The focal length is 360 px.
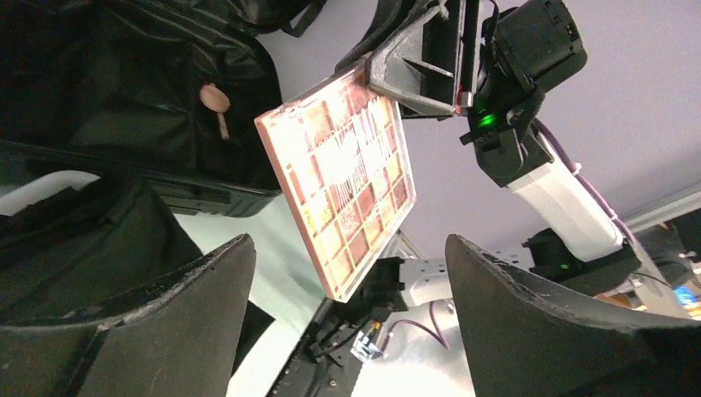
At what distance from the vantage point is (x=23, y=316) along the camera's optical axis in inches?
9.01

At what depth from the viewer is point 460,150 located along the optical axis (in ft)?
2.504

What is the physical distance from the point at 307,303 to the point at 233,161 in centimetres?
28.2

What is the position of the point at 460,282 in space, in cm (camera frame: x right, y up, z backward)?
(3.8, -3.0, -12.6)

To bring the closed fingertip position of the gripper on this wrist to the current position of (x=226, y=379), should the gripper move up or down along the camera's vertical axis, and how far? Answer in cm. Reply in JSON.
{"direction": "down", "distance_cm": 4.2}

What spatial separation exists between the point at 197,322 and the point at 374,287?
0.490m

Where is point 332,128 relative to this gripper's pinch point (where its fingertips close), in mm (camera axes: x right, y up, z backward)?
(-7, 52, -23)

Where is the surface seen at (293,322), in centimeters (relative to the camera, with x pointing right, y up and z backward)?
(-9.6, -19.9, -57.5)

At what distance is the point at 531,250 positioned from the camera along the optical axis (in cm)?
49.8

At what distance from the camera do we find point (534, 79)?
30.3 centimetres

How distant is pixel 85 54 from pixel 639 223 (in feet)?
3.216

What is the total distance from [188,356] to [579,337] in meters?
0.088

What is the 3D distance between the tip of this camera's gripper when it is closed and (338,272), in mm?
42

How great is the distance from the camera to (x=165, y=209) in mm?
380

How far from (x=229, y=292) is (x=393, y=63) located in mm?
148

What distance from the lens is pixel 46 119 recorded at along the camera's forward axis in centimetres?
44.5

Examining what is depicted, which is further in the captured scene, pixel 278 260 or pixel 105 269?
pixel 278 260

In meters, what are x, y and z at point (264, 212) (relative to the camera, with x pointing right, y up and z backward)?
(-0.161, -0.024, -0.642)

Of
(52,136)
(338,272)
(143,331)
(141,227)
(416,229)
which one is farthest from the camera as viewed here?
(416,229)

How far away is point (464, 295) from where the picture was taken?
0.122 m

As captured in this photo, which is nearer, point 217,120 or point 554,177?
point 554,177

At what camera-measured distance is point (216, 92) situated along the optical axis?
2.211 feet

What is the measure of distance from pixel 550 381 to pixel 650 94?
2.313ft

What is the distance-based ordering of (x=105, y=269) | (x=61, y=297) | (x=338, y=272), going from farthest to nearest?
1. (x=105, y=269)
2. (x=61, y=297)
3. (x=338, y=272)

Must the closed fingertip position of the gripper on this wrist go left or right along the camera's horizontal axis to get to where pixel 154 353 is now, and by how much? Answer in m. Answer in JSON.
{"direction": "left", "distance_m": 0.039}

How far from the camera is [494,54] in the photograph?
29.7 centimetres

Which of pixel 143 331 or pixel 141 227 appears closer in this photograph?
pixel 143 331
